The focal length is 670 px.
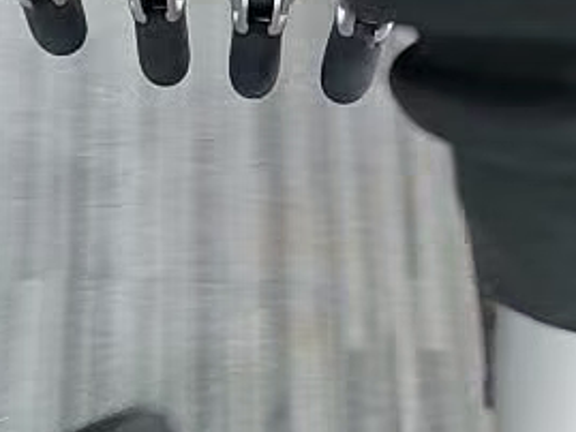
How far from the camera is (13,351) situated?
0.56 m

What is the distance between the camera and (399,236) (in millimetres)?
740

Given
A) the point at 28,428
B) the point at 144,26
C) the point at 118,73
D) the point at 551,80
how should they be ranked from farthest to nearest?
1. the point at 118,73
2. the point at 28,428
3. the point at 144,26
4. the point at 551,80

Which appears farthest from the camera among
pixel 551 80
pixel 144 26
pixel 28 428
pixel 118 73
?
pixel 118 73

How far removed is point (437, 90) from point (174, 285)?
1.905 feet

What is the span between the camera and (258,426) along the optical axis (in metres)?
0.63

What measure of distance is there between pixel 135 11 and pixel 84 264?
467mm

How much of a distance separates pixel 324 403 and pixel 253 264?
0.15m

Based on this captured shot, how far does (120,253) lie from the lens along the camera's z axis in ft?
2.03

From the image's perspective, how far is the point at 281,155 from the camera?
2.321 ft

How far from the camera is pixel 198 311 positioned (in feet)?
2.08

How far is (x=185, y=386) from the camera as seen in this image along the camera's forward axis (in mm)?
615

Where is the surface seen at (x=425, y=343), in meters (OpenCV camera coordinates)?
(0.142, 0.135, 0.725)

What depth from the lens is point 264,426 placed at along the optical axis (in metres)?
0.64

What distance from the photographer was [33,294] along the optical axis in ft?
1.90

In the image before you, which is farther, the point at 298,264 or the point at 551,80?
the point at 298,264

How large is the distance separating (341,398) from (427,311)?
138 mm

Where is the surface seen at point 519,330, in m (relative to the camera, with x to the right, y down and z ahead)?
(0.025, 0.013, 0.078)

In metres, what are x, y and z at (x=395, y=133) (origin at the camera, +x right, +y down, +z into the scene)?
(0.116, -0.091, 0.769)

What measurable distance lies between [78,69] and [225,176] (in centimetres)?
17.9

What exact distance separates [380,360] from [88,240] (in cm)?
32.0

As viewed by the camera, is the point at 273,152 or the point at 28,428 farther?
the point at 273,152

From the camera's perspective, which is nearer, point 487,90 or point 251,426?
point 487,90
